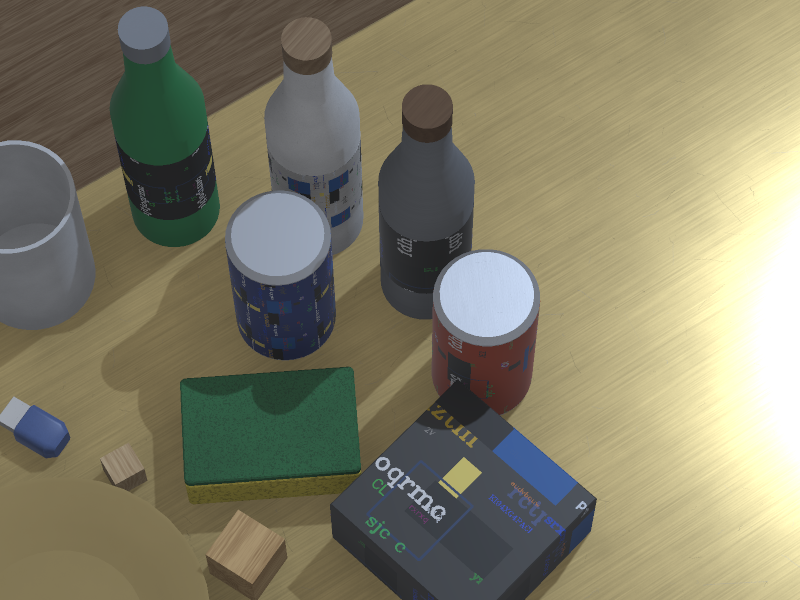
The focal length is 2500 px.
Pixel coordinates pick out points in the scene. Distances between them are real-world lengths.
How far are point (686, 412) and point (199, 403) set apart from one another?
317 mm

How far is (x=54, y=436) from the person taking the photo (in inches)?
63.14

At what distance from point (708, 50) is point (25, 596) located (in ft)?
1.98

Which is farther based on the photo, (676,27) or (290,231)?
(676,27)

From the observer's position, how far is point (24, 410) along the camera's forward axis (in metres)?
1.61

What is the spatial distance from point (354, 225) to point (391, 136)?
0.09 metres

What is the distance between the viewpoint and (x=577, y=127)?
5.650ft

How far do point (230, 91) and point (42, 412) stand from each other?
33.67 inches

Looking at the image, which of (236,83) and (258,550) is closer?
(258,550)

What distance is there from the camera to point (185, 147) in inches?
61.84

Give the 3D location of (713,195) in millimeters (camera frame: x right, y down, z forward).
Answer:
(213, -71, 1699)

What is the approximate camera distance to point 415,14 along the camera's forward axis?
176.2 cm

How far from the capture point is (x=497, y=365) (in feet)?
5.08

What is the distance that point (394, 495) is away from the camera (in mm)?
1542

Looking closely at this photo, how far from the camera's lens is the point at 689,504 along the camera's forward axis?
1.60 meters

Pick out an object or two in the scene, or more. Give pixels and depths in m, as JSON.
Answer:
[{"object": "can", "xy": [485, 327], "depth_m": 1.522}]

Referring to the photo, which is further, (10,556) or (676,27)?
(676,27)

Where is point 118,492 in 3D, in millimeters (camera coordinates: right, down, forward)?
(-178, 122, 1582)
